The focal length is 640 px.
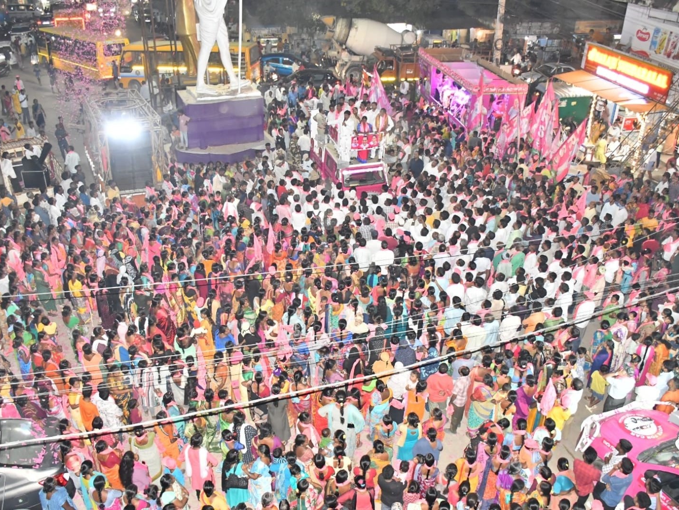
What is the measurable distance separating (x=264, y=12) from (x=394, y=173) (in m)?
19.9

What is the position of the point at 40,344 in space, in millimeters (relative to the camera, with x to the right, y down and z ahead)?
(-3673, 1102, 7809)

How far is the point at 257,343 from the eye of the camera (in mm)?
8141

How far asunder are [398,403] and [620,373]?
2759 mm

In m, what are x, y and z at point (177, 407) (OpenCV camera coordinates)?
(-1.83, 1.72, 7.17)

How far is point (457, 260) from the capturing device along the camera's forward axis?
32.3 ft

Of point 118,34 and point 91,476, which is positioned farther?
point 118,34

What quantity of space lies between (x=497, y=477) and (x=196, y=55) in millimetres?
16241

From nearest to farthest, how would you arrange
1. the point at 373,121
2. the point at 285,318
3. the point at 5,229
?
the point at 285,318 < the point at 5,229 < the point at 373,121

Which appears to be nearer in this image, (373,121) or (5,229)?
(5,229)

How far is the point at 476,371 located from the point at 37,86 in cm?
2443

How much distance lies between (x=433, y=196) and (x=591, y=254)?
2968 mm

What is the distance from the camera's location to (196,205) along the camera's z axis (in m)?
12.3

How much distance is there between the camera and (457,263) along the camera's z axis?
30.6ft

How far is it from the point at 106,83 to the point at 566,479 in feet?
73.2

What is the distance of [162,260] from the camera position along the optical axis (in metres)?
9.85

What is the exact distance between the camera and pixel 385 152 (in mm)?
16056

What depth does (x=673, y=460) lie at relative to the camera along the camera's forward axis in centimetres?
686

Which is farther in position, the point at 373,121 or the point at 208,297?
the point at 373,121

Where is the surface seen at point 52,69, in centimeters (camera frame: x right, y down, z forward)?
(-1133, -731, 2506)

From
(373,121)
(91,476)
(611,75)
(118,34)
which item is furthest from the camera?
(118,34)

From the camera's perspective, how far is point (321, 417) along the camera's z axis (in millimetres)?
7518

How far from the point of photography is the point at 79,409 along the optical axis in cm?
728
